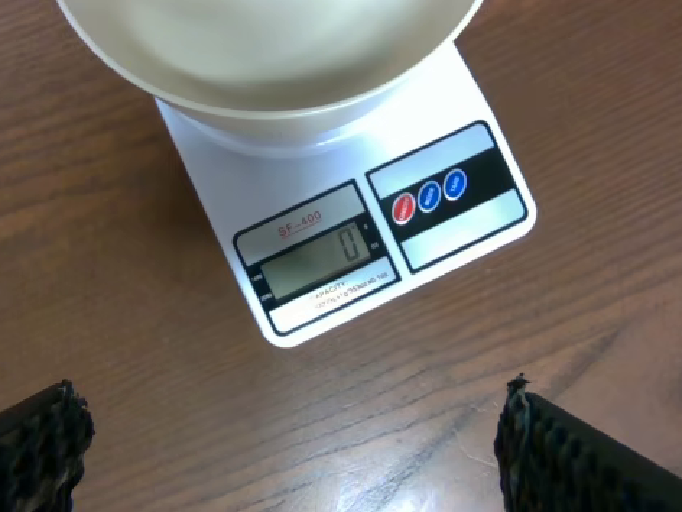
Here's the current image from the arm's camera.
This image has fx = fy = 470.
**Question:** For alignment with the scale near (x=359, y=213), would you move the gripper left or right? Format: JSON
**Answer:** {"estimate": "right"}

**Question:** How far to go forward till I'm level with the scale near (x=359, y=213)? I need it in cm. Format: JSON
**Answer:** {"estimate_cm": 14.7}

